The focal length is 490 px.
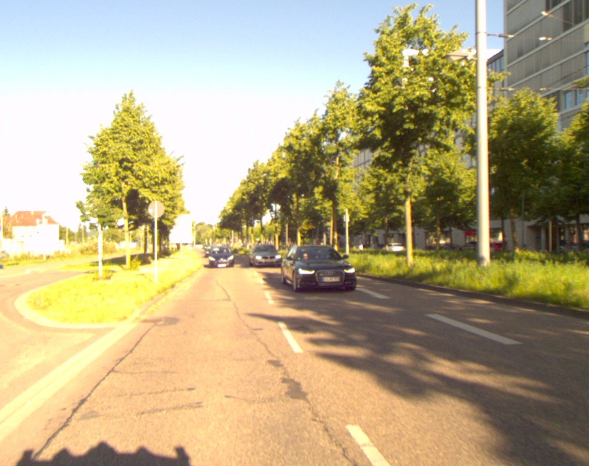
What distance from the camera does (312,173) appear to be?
32719mm

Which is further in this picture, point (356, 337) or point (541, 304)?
point (541, 304)

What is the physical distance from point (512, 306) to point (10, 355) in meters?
10.3

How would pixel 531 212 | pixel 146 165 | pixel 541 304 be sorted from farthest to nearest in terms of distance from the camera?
pixel 531 212 → pixel 146 165 → pixel 541 304

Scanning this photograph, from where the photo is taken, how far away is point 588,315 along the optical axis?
396 inches

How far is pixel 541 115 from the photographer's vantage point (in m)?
30.5

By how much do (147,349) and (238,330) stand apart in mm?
2291

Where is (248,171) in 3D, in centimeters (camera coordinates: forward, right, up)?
(4856, -498, 606)

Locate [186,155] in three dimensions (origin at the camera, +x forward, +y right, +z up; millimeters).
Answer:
(28622, -6610, 4592)

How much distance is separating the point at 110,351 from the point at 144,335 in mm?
1414

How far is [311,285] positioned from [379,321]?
215 inches

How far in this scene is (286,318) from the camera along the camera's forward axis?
11.2 meters

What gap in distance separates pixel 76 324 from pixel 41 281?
1301 cm

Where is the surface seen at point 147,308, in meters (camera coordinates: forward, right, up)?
(12.07, -3.83, -1.90)

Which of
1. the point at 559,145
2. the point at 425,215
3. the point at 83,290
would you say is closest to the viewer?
the point at 83,290

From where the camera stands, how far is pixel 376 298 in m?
14.8

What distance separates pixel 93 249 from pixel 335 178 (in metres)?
45.0

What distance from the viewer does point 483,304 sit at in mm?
12908

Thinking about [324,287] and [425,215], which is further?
[425,215]

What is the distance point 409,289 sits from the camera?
16908 millimetres

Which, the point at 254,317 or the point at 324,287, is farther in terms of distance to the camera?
the point at 324,287

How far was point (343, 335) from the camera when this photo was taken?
9.01 m

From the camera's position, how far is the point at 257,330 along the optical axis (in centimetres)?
982
